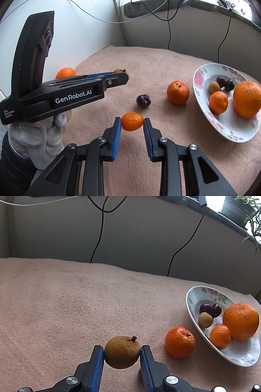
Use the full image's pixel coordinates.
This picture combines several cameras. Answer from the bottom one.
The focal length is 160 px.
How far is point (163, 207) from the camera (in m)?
0.354
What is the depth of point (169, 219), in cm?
37.8
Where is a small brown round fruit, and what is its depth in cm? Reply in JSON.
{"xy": [122, 352], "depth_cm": 11.5}
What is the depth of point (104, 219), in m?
0.362
